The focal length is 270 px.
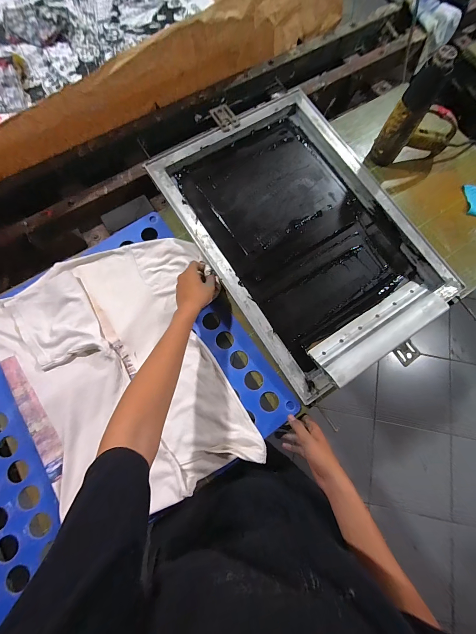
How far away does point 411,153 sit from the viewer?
2.380 ft

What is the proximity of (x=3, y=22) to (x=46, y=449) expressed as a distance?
1.224 meters

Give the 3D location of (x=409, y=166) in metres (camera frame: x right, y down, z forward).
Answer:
(0.465, -0.411, 0.725)

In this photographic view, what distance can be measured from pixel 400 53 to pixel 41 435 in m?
1.376

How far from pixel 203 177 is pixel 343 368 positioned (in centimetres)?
55.6

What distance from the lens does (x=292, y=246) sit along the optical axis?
24.96 inches

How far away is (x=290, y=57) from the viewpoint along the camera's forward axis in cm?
76.7

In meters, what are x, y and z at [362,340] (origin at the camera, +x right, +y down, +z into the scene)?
(0.259, 0.048, 0.556)

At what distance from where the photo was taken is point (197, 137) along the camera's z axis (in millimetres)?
657

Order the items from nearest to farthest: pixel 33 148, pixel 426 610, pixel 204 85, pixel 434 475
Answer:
pixel 426 610, pixel 33 148, pixel 204 85, pixel 434 475

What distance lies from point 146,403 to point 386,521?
5.030ft

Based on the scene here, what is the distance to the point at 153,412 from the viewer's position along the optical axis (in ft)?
1.182

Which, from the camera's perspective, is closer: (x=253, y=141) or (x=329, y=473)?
(x=329, y=473)

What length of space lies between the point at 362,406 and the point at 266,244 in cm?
116.9

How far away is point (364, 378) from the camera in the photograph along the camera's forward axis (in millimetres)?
1439

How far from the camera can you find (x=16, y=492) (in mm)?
514

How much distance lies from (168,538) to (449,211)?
94.7 centimetres

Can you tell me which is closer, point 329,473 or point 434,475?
point 329,473

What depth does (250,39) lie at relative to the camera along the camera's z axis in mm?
694

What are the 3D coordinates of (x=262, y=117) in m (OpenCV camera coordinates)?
(0.063, -0.512, 0.687)

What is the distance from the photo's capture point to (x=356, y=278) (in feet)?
2.073

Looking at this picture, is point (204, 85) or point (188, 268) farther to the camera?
point (204, 85)

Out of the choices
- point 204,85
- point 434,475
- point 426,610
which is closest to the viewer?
point 426,610
